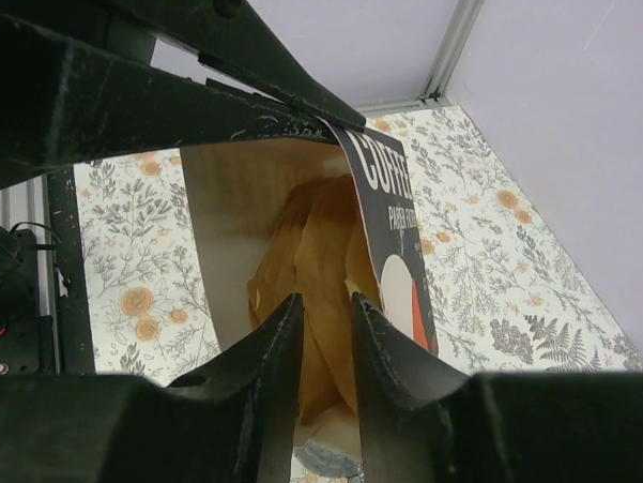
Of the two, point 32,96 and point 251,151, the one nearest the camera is point 32,96.
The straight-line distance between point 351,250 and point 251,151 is 6.1 cm.
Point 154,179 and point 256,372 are 61.3 cm apart.
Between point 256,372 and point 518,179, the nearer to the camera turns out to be point 256,372.
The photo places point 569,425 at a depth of 3.0 cm.
